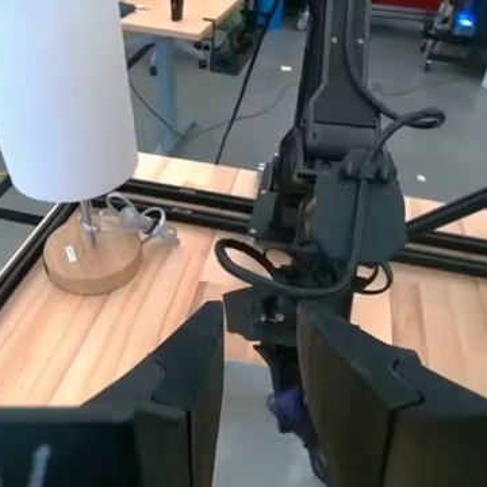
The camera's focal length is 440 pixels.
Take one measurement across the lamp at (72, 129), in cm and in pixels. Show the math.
True span ≈ 14.9 cm
Opposite edges: (3, 155), (130, 109)
Span in the image = √((130 − 3)² + (155 − 109)²) = 135 px
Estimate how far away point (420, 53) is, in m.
3.76
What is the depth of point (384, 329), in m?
0.60
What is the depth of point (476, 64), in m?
3.48
